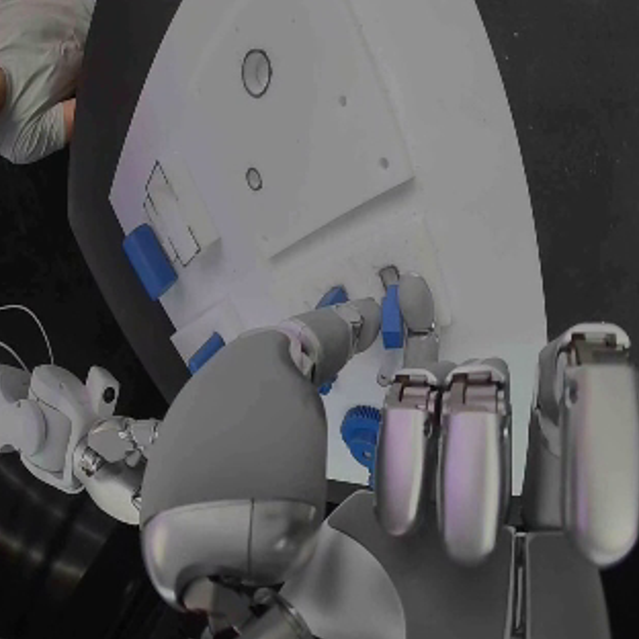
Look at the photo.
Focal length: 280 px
Prompt: Let me know the depth of the spot at (338, 232).
A. 161 mm
B. 328 mm
C. 79 mm
D. 38 mm
Response: A.

Prompt: What's the range from the camera to the spot at (281, 312)?
A. 702 mm
B. 1288 mm
C. 208 mm
D. 382 mm
Response: C.

Prompt: Compute the depth of the spot at (197, 281) in camera coordinates.
A. 76 mm
B. 116 mm
C. 267 mm
D. 176 mm
Response: C.

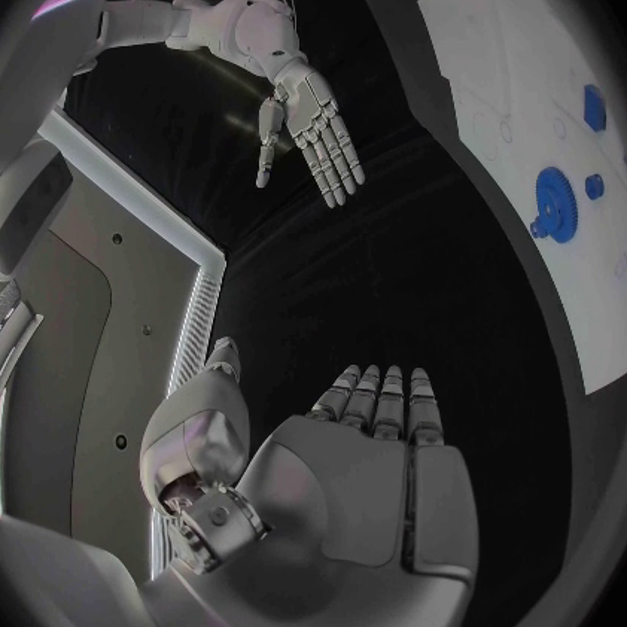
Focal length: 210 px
Prompt: Let me know the depth of the spot at (440, 110).
A. 296 mm
B. 1224 mm
C. 146 mm
D. 602 mm
Response: A.

Prompt: What's the range from the camera to the spot at (449, 130)?
A. 1008 mm
B. 165 mm
C. 551 mm
D. 302 mm
Response: D.

Prompt: Compute the depth of the spot at (453, 119) in camera coordinates.
A. 502 mm
B. 263 mm
C. 956 mm
Response: B.

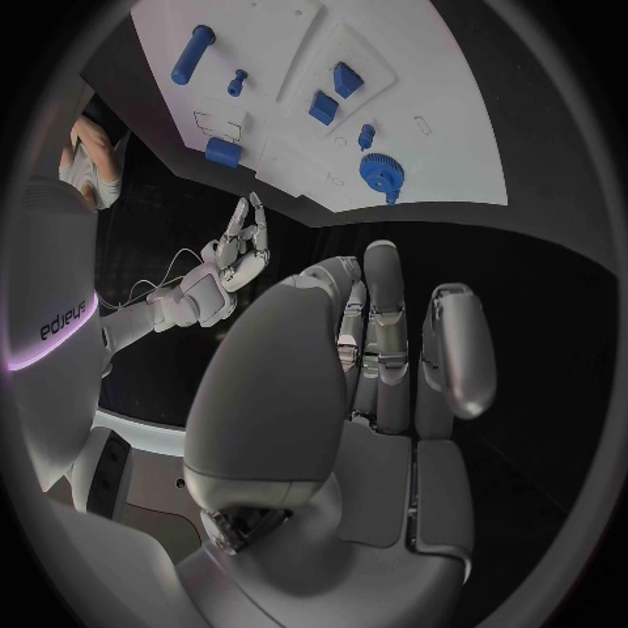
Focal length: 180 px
Prompt: Let me know the depth of the gear @ (382, 172).
A. 182 mm
B. 99 mm
C. 53 mm
D. 29 mm
Response: A.

Prompt: What's the range from the camera to the spot at (247, 172)?
A. 371 mm
B. 50 mm
C. 97 mm
D. 190 mm
Response: A.

Prompt: Compute the depth of the spot at (348, 177) in camera coordinates.
A. 1076 mm
B. 520 mm
C. 252 mm
D. 122 mm
Response: C.

